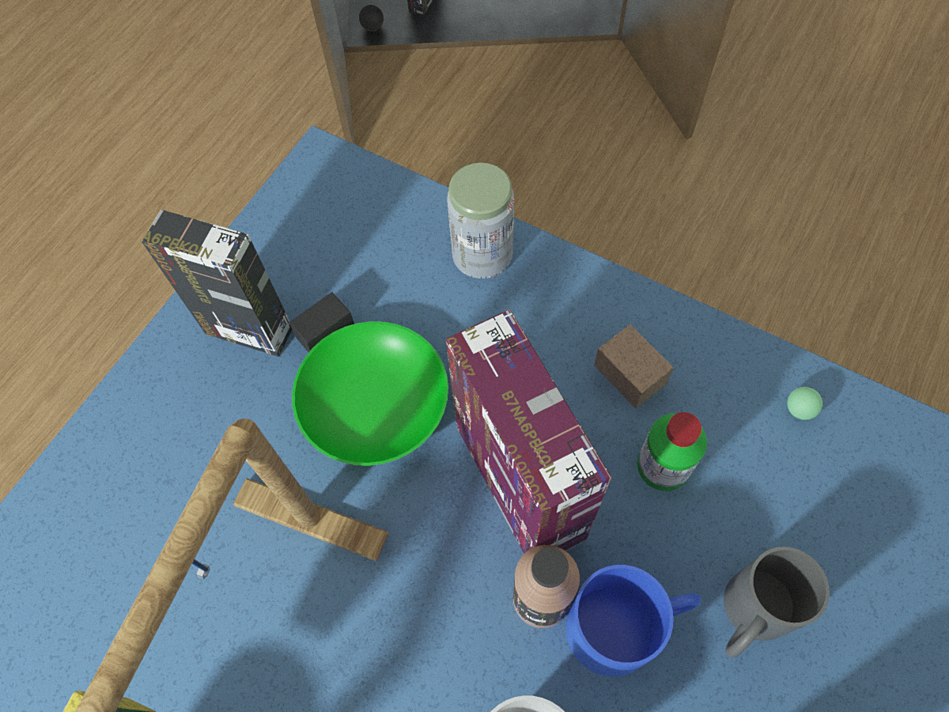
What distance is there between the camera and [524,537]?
0.78 metres

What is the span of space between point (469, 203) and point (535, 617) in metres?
0.41

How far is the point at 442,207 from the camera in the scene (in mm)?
1020

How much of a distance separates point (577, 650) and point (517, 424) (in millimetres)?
239

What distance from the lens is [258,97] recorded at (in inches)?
74.54

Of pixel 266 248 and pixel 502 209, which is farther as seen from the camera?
pixel 266 248

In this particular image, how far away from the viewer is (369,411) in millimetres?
902

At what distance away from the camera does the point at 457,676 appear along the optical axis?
0.79m

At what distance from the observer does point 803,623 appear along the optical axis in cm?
71.1

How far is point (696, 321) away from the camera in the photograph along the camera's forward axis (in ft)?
3.10

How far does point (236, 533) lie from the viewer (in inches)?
33.58

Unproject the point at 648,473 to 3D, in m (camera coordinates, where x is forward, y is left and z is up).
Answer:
(0.840, -0.174, -0.117)

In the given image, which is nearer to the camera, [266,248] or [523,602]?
[523,602]

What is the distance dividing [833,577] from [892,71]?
1.48 metres

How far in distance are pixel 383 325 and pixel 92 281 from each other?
1033 mm

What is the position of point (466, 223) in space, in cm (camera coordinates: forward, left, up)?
(87.5, 0.9, 13.8)

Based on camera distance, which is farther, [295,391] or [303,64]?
[303,64]
